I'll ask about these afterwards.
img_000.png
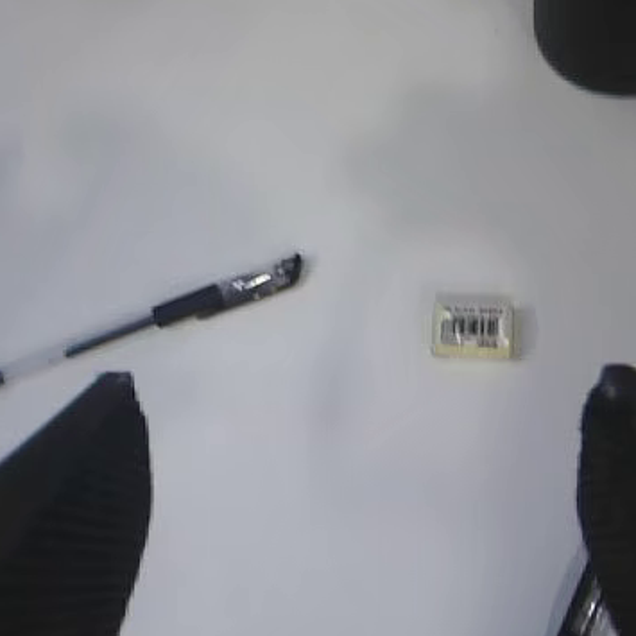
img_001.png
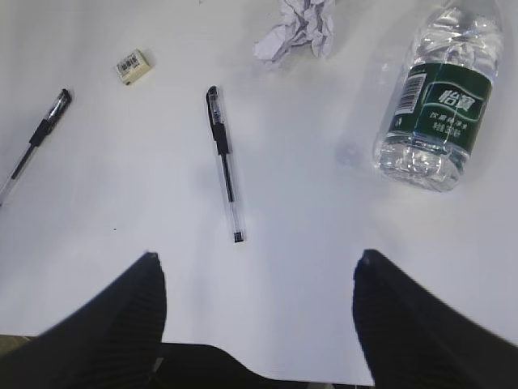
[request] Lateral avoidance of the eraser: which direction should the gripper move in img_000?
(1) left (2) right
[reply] 1
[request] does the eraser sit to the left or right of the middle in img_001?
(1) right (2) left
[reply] 2
